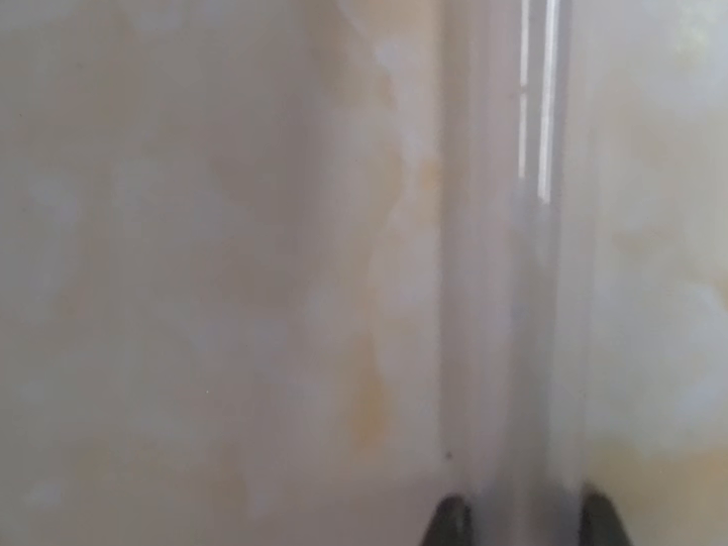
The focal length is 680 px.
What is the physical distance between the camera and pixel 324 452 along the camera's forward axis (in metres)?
0.109

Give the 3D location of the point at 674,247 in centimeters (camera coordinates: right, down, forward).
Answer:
(3.9, -0.3, 8.0)

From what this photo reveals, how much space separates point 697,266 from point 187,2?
71mm

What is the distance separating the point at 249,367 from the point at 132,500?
0.032 m

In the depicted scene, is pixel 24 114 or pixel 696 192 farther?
pixel 24 114

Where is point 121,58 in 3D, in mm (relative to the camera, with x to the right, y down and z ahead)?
(-30, -27, 94)

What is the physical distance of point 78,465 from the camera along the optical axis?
0.124 meters

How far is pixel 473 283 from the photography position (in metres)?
0.090

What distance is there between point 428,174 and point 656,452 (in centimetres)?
4.8

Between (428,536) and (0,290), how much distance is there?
71 millimetres

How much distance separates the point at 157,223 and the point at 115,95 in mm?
17

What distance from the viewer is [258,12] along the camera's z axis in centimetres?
8.6

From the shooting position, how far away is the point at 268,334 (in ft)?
0.340

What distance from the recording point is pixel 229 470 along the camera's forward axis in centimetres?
11.5

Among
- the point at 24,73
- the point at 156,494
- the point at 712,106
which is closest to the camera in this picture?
the point at 712,106

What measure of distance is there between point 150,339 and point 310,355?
2.4cm

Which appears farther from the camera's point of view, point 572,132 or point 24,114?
point 24,114

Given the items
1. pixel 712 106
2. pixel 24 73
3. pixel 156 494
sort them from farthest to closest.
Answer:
pixel 156 494 → pixel 24 73 → pixel 712 106

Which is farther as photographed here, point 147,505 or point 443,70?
point 147,505

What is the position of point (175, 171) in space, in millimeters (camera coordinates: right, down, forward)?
(-24, -14, 98)

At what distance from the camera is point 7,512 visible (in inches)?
5.21

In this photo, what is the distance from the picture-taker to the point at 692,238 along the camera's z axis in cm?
7.8

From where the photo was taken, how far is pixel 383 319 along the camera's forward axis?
0.318ft
